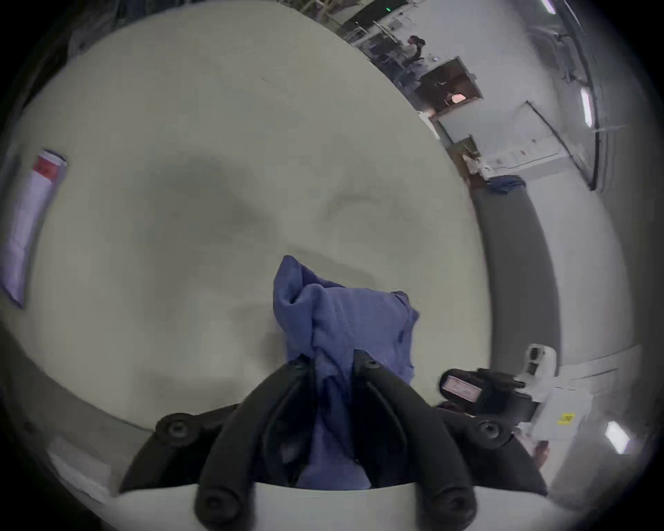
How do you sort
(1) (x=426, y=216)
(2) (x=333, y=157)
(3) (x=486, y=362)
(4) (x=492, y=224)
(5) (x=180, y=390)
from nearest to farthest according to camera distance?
(5) (x=180, y=390)
(2) (x=333, y=157)
(1) (x=426, y=216)
(3) (x=486, y=362)
(4) (x=492, y=224)

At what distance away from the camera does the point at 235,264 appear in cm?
17.4

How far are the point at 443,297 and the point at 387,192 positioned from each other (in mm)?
317

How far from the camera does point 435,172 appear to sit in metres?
0.69

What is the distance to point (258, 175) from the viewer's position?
0.20m

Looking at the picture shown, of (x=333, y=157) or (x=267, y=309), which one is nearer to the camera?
(x=267, y=309)

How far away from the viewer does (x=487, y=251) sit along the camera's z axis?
3.780 ft

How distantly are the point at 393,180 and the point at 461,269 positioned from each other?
18.60 inches

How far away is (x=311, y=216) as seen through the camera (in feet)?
0.79

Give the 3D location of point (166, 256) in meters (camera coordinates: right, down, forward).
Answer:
(-0.146, -0.009, 0.133)

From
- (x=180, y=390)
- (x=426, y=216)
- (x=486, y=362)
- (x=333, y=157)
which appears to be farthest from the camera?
(x=486, y=362)

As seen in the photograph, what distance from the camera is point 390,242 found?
1.134 ft

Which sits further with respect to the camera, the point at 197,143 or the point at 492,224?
the point at 492,224

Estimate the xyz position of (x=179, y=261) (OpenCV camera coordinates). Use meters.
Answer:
(-0.136, -0.004, 0.141)

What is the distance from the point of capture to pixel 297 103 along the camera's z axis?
26.1cm

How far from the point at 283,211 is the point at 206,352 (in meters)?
0.17

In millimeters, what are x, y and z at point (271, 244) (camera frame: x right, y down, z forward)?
(-64, -23, 202)

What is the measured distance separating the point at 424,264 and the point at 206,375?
44.7 centimetres

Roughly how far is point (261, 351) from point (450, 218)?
77.5cm

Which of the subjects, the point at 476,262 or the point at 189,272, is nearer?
the point at 189,272

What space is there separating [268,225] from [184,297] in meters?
0.11

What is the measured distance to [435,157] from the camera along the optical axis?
2.593ft

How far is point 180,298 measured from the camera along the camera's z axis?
0.14 m
